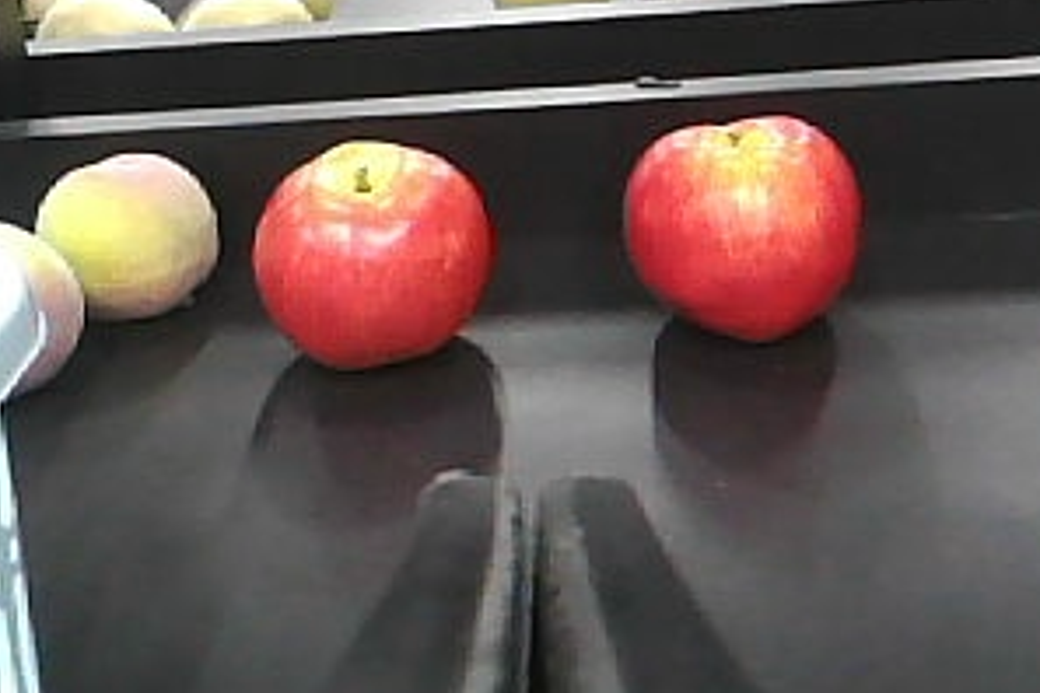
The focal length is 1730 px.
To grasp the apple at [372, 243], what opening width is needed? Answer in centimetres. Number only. 9.9
